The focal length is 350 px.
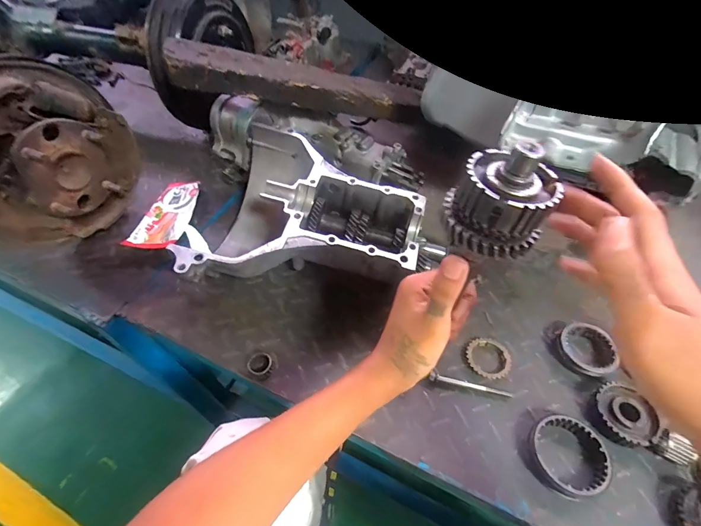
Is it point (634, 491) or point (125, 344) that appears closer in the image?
point (634, 491)

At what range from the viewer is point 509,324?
20.21 inches

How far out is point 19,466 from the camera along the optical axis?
1.053 metres

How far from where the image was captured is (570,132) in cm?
48.9

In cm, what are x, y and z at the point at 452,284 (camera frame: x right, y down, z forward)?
(7.7, 1.6, 26.8)

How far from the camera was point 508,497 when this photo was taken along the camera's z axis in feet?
1.238

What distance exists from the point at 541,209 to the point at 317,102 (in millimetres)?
501

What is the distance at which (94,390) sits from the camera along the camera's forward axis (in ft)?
3.618

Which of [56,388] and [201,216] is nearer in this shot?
[201,216]

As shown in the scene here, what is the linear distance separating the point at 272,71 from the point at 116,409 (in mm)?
1100

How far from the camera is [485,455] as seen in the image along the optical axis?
403mm

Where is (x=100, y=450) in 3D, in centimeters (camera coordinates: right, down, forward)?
(-75.5, 56.6, 106.9)

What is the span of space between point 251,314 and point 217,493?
26.5 centimetres

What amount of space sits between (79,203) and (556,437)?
753 millimetres

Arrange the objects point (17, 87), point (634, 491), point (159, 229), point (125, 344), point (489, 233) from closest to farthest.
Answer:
point (489, 233)
point (634, 491)
point (17, 87)
point (159, 229)
point (125, 344)

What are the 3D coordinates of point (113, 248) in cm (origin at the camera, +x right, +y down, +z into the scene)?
(-41.6, -2.5, 62.2)

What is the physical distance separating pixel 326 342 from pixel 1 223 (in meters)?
0.499

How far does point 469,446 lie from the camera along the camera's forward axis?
40.9 centimetres

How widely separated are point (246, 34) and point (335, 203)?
492 mm

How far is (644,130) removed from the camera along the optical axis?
444 millimetres

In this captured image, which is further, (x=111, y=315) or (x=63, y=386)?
(x=63, y=386)

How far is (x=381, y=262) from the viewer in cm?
49.0

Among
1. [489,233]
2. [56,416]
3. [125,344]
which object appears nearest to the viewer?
[489,233]
